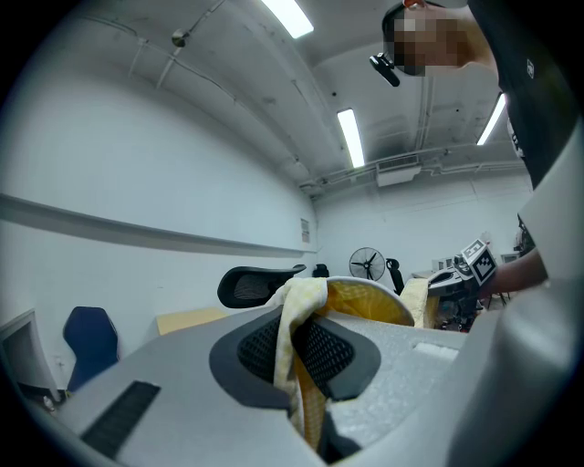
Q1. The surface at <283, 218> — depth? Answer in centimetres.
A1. 257.7 cm

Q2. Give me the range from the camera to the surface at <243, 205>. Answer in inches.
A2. 70.7 in

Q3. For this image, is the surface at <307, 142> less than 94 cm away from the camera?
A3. no

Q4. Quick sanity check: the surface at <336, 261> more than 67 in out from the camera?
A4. yes

